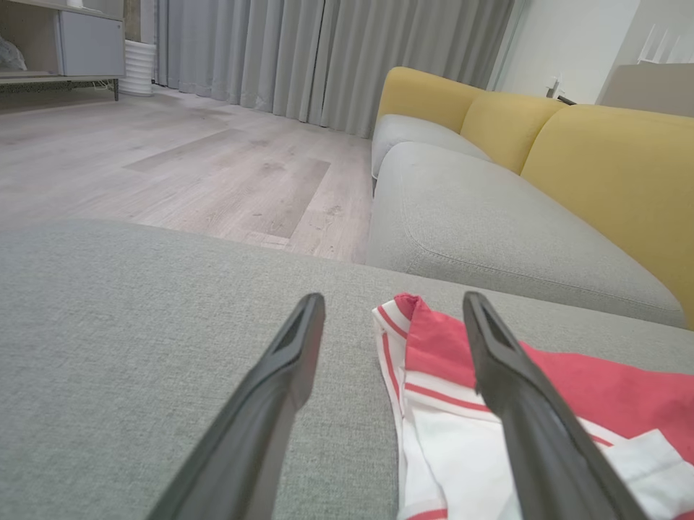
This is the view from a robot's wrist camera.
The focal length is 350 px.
If you measured from the camera, would pixel (140, 445) or pixel (488, 133) be closer? Answer in a sentence.
Pixel (140, 445) is in front.
Which is at less depth: pixel (688, 315) or pixel (201, 94)? Tell me briefly.
pixel (688, 315)
Report the depth difference of pixel (84, 51) with respect to pixel (355, 376). Tell me briefly.
Approximately 6.2 feet.
How far from the camera would you say pixel (184, 69) is? Answer in a sentence.
It's roughly 11.0 feet from the lens.
